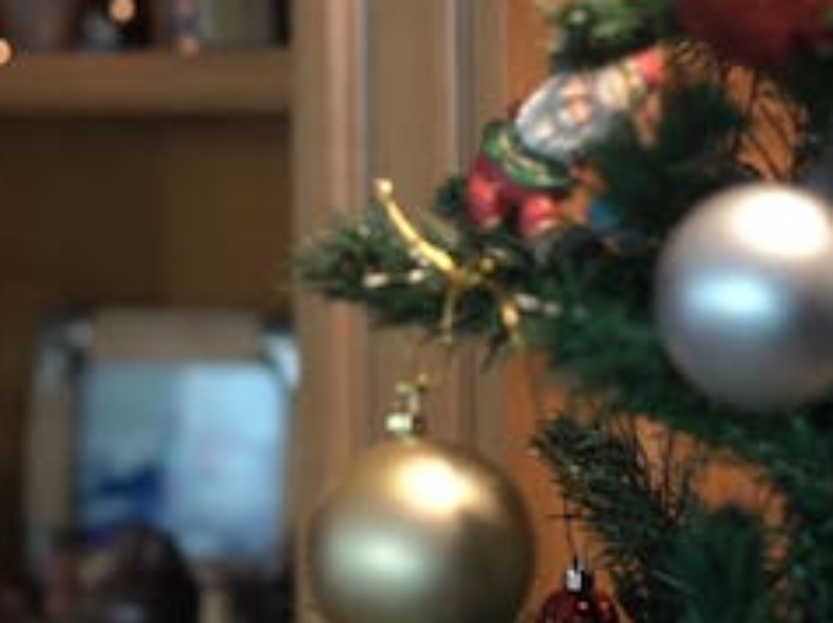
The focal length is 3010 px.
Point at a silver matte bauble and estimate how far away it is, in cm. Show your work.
Location: (764, 295)
Edges: (743, 407), (785, 187)
Span in pixels = √((785 - 743)² + (407 - 187)²) = 224 px
Physical span ≈ 5.5 cm
Distance = focal length × physical span / span in pixels = 3010 × 5.5 / 224 = 73.9 cm
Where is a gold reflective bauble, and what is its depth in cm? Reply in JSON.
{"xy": [421, 554], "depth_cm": 80.1}
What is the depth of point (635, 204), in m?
0.766
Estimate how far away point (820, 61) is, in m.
0.769
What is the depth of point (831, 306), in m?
0.728
